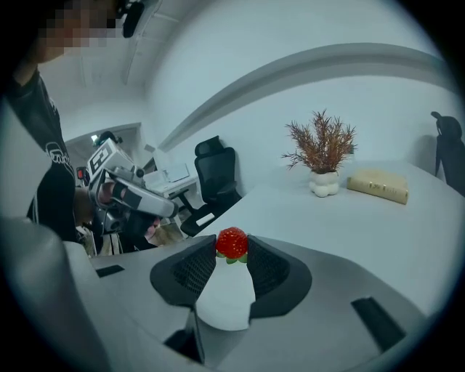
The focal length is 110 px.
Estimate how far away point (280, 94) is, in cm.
62.9
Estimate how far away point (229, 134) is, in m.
1.026
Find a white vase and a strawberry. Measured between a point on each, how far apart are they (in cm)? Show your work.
White vase: at (324, 184), depth ≈ 29.0 cm
Strawberry: at (232, 243), depth ≈ 10.5 cm
Difference in the image plane ≈ 29.9 cm
Depth difference = 29.0 − 10.5 = 18.5 cm
Total distance = √(difference in the image plane² + depth difference²) = √(29.9² + 18.5²) = 35.2 cm
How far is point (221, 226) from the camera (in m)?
0.325
